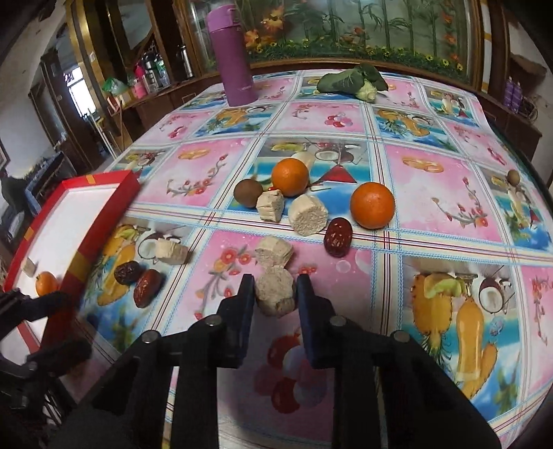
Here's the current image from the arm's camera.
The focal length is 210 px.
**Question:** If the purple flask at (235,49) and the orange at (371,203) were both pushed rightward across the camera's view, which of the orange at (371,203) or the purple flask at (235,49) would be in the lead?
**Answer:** the orange

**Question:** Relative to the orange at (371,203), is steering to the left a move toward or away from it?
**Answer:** away from

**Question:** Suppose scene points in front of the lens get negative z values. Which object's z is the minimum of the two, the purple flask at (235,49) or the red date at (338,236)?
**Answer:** the purple flask

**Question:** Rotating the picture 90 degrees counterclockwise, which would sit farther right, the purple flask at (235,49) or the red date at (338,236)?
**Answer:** the red date

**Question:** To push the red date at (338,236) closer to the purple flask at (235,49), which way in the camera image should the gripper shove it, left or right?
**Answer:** left

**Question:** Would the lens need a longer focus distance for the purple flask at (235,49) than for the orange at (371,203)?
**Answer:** yes

